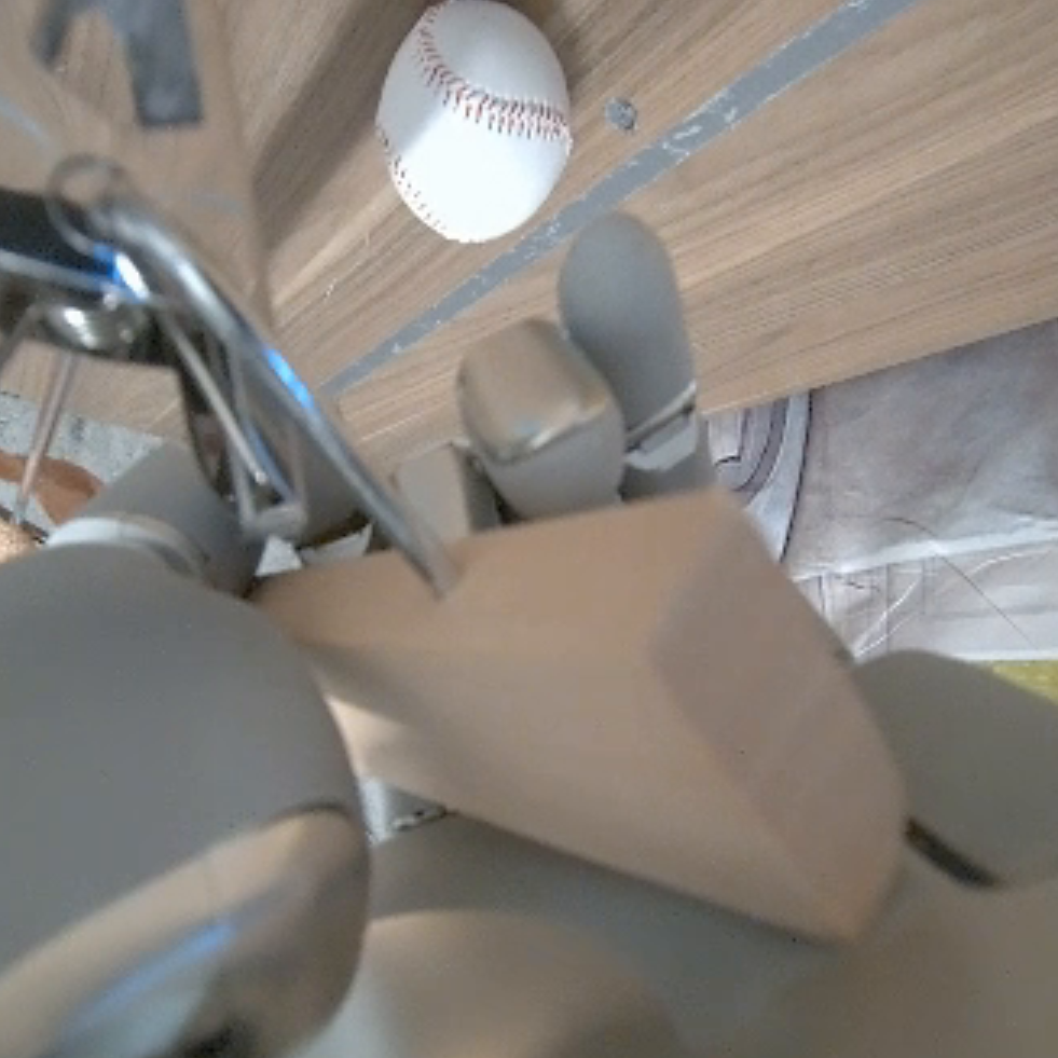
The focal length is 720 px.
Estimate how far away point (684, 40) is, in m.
0.273
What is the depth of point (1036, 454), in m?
0.425
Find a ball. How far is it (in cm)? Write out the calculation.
Position in the image: (477, 114)
Endpoints: (387, 143), (567, 91)
Apparent size = √((567 - 387)² + (143 - 91)²) = 187 px
Real size ≈ 6.6 cm
Distance from the camera = focal length · real size / apparent size = 720 · 6.6 / 187 = 25.4 cm
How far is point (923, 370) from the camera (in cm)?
48.8
